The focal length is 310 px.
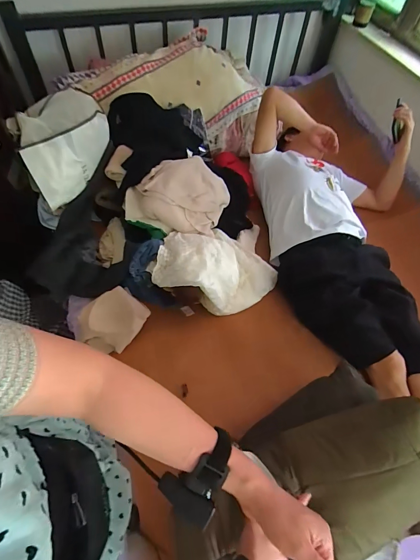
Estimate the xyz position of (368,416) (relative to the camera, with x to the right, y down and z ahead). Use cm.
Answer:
(28.5, 24.5, 55.1)

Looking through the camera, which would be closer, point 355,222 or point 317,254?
point 317,254

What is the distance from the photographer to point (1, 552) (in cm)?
21.6

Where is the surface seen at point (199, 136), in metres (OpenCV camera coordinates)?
(-0.042, -0.587, 1.277)

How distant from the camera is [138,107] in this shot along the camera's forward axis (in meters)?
1.123

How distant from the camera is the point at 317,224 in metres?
1.038

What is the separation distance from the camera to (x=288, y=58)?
193.4 cm

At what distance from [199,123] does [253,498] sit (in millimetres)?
1276

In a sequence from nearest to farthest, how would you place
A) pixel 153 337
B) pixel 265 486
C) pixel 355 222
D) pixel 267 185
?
pixel 265 486
pixel 153 337
pixel 355 222
pixel 267 185

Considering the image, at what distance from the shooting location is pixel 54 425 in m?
0.519

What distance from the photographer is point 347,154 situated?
5.466 ft

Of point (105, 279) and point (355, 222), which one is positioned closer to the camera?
point (105, 279)

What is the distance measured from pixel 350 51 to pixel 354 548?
1.921 meters

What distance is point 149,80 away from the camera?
114.5 centimetres

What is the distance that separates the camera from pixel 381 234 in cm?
127.9

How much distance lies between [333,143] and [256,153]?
1.108 ft

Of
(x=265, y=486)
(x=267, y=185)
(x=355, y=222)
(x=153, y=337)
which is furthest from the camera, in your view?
(x=267, y=185)

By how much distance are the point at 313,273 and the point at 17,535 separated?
35.55 inches

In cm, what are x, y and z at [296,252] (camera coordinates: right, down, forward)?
(28.5, -9.0, 102.4)

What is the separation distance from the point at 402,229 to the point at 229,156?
2.527ft

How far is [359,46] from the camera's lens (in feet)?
4.878

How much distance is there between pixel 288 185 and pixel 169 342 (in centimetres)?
71.0

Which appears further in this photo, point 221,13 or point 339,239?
point 221,13
